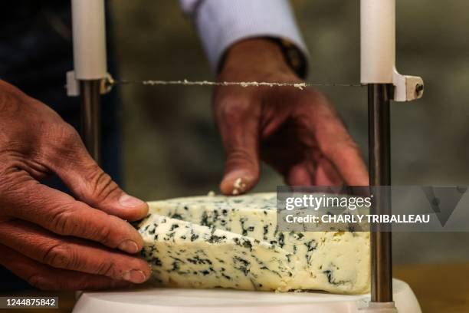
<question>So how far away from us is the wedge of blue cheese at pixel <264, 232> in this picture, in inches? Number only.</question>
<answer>33.4</answer>
